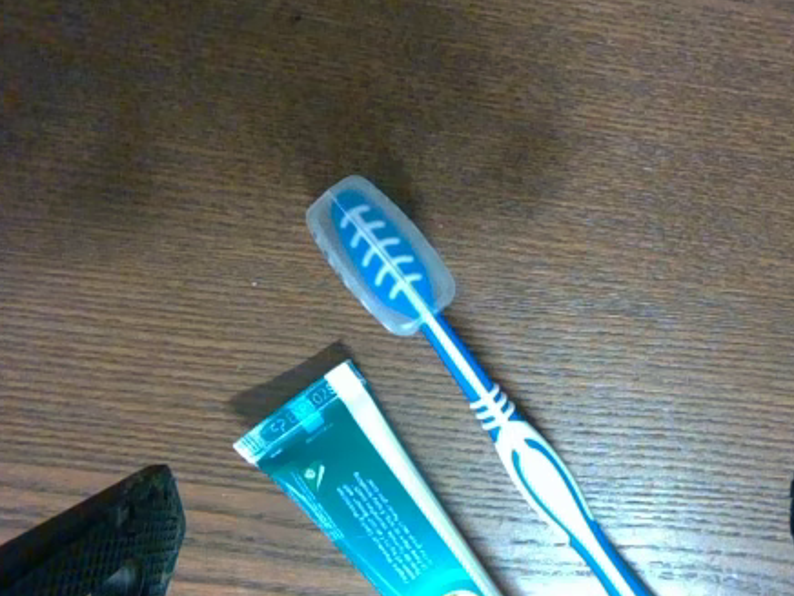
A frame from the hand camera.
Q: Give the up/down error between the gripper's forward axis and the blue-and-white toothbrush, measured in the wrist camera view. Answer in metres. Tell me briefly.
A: Estimate: 0.024 metres up.
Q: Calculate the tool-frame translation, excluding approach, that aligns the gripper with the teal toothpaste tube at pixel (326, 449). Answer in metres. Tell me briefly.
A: Move 0.034 metres left and 0.027 metres down.
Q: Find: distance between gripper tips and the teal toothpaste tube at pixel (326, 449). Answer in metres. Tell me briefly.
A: Something like 0.061 metres.
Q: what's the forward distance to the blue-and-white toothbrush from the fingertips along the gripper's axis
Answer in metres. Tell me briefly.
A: It's 0.047 metres.
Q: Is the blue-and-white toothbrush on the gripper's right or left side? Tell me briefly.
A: I'd say left.
